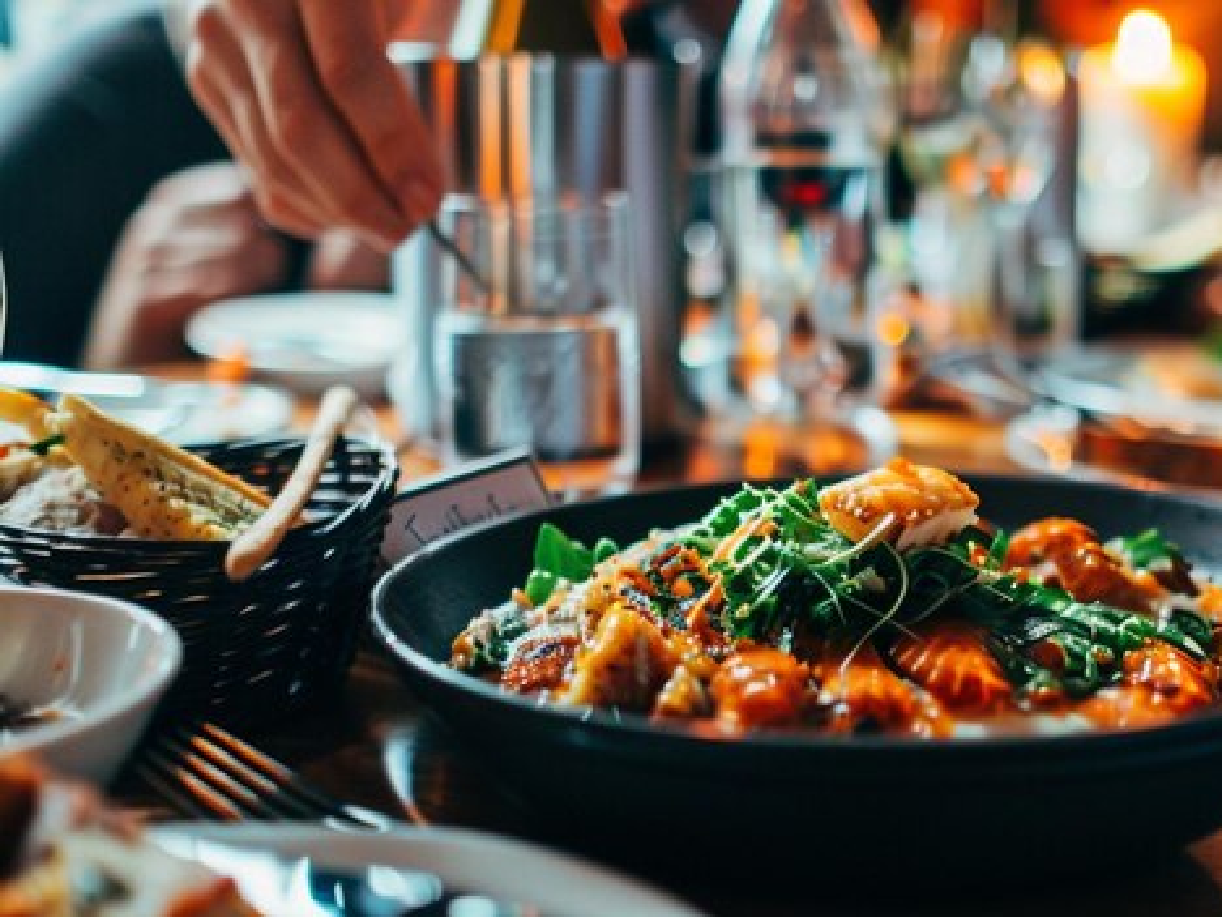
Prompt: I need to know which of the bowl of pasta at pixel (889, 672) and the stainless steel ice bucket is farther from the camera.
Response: The stainless steel ice bucket

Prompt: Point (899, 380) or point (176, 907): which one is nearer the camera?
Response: Point (176, 907)

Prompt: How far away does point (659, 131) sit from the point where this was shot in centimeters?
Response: 124.7 centimeters

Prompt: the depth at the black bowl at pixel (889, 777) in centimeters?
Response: 68.2 centimeters

